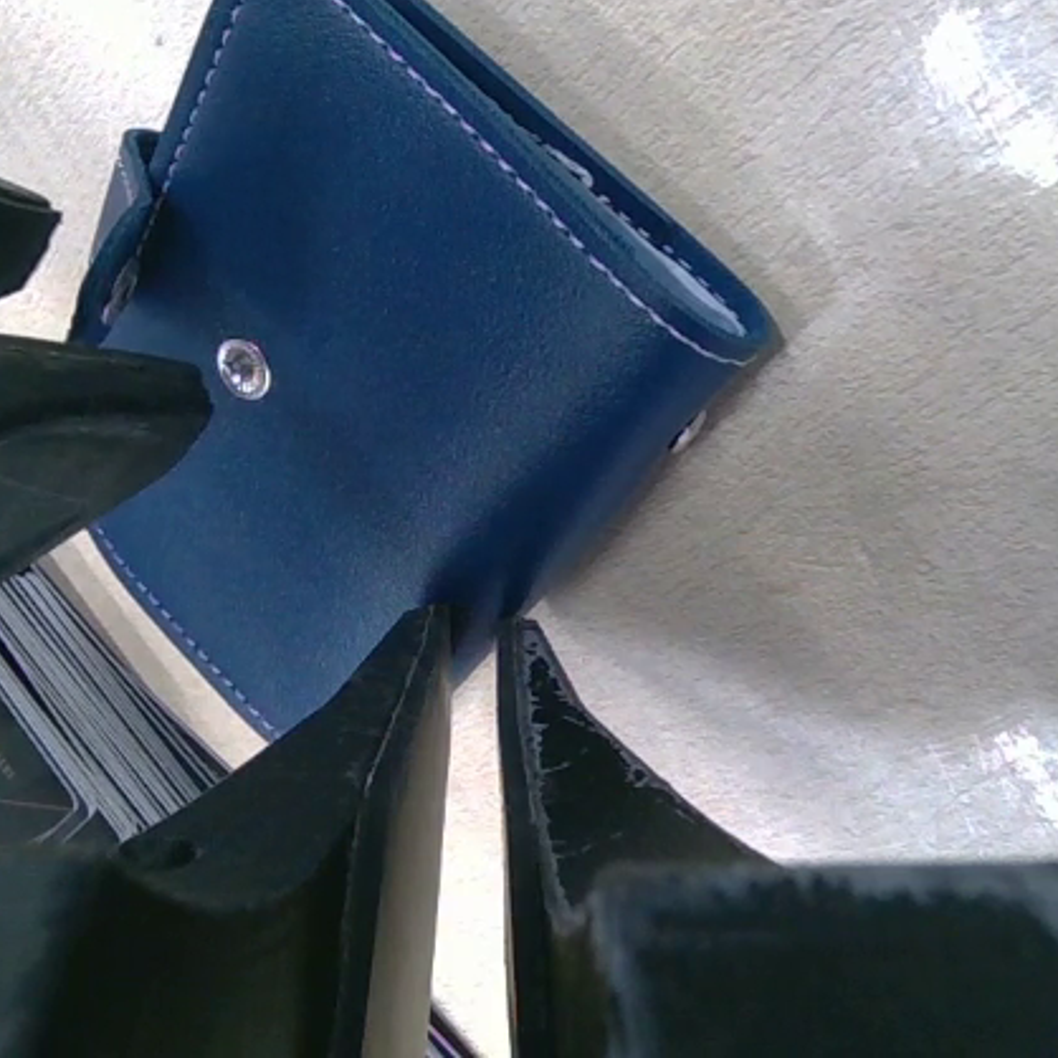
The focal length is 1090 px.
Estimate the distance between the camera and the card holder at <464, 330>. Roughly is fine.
5 inches
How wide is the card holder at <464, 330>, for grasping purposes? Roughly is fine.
3 inches
